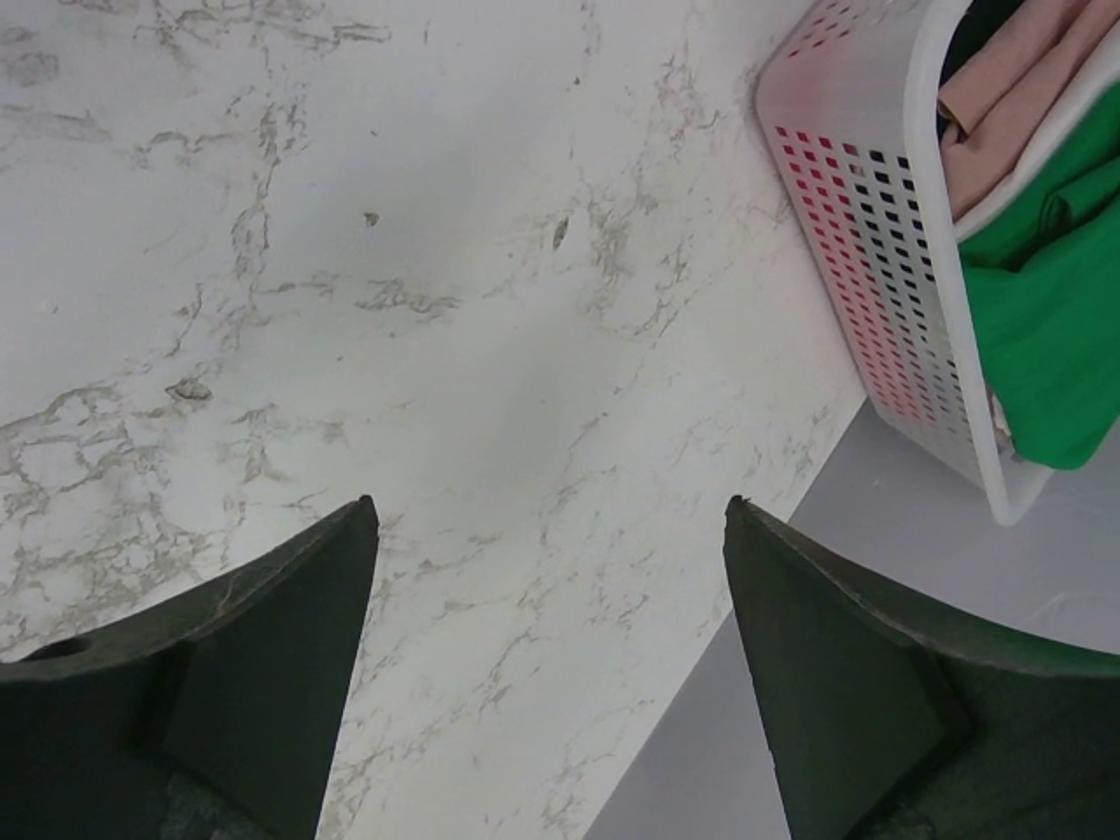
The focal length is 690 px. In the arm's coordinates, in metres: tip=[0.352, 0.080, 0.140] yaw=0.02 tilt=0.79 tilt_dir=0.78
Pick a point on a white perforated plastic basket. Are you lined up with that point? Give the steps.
White perforated plastic basket: pixel (875, 245)
Spot straight below the gripper: (339, 382)
Offset right in the picture ≈ 0.230 m
Offset up in the picture ≈ 0.039 m
Picture right, in the arm's axes = (cos(yaw), sin(yaw)) = (cos(0.02), sin(0.02)) = (1.000, 0.020)
Picture up, in the arm's axes = (-sin(yaw), cos(yaw)) = (-0.020, 1.000)
Move = offset right × picture right + offset up × picture up = 0.230 × (1.000, 0.020) + 0.039 × (-0.020, 1.000) = (0.229, 0.044) m
Goal = tip + move = (0.352, 0.080) + (0.229, 0.044) = (0.581, 0.124) m
Distance to move = √(0.229² + 0.044²) = 0.233 m
Lined up (within 0.02 m)? 0.233 ≥ 0.02, so no
